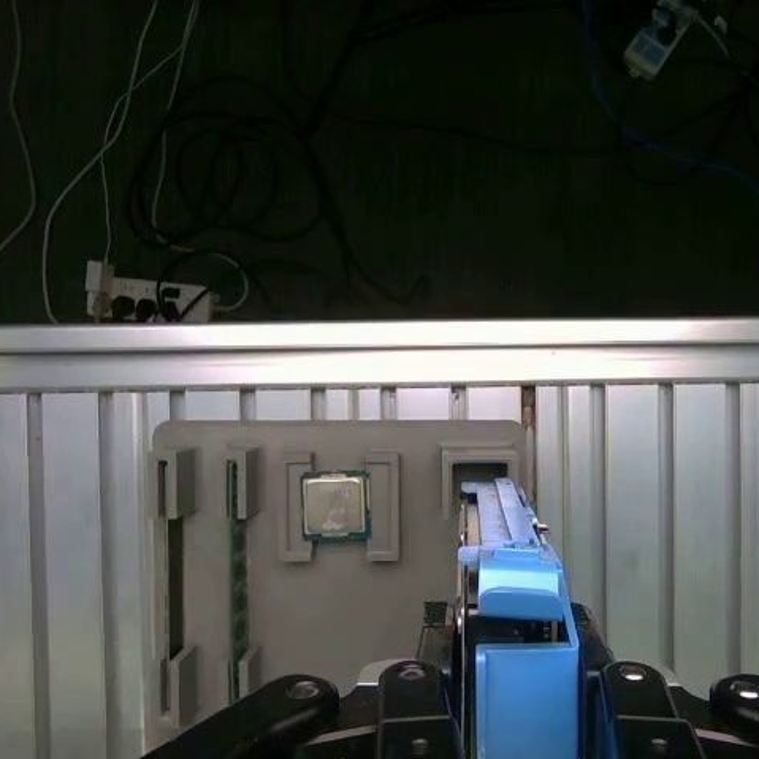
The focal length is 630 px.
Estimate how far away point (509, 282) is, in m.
1.193
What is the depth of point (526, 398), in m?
0.365
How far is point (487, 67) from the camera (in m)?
1.180
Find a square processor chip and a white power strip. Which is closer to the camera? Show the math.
Square processor chip: pixel (335, 498), depth ≈ 33.6 cm
White power strip: pixel (105, 286), depth ≈ 115.4 cm
Comparison: 33.6 < 115.4
Answer: square processor chip
